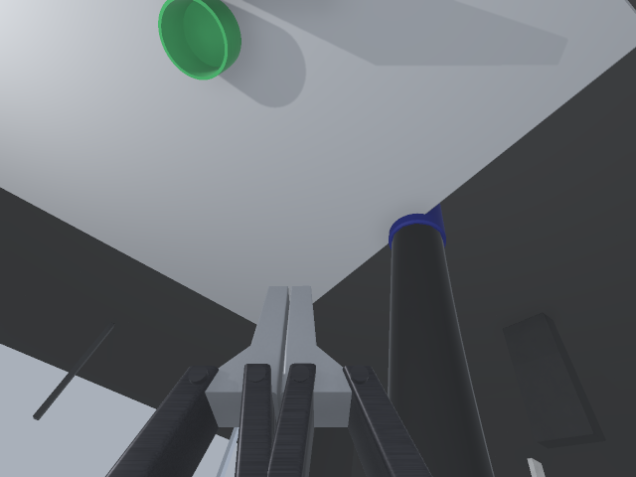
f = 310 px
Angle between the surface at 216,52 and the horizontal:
0°
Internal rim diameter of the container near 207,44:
7.5 centimeters
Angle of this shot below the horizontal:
48°
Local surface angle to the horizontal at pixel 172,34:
88°
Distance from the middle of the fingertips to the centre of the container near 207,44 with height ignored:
19.8 centimeters
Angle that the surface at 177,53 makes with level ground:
88°
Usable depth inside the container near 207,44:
4.3 centimeters
